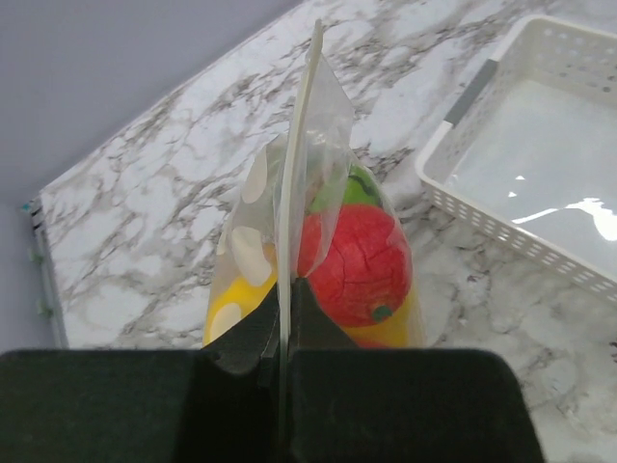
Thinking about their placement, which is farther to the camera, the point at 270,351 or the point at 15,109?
the point at 15,109

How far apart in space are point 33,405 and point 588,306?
0.442m

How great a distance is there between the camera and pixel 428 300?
40.7 cm

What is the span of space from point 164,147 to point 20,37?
0.215 m

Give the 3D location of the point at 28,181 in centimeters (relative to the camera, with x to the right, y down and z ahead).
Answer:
(-49.6, -9.5, 65.3)

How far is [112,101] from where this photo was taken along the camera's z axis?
606mm

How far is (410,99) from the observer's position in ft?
1.596

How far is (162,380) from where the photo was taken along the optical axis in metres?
0.031

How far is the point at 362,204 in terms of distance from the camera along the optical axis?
0.199 meters

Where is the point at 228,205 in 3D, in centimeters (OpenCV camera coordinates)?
(-11.5, -4.2, 52.4)

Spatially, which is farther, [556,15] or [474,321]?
[556,15]

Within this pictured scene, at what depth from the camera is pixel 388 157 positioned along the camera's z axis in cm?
47.2

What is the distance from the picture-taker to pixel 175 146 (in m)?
0.591

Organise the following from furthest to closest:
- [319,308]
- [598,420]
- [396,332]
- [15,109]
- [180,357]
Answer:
[15,109] > [598,420] > [396,332] > [319,308] > [180,357]

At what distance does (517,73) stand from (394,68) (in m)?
0.151

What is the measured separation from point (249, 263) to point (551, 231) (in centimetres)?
35.9

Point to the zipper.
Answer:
[292, 158]

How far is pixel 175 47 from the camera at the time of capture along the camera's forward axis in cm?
58.2
